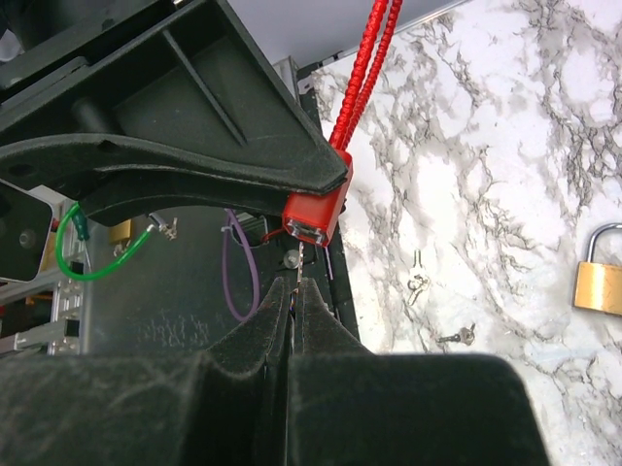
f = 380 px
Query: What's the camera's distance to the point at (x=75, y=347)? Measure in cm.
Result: Approximately 70.0 centimeters.
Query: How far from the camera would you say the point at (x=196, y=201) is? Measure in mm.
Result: Maybe 177 millimeters.
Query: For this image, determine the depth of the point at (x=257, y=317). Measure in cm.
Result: The point at (x=257, y=317) sits about 10.1 centimeters away.
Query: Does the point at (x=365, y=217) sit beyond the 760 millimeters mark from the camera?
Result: no
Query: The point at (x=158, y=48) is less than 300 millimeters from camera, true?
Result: yes
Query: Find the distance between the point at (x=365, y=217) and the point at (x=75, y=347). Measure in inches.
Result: I'd say 23.1 inches.
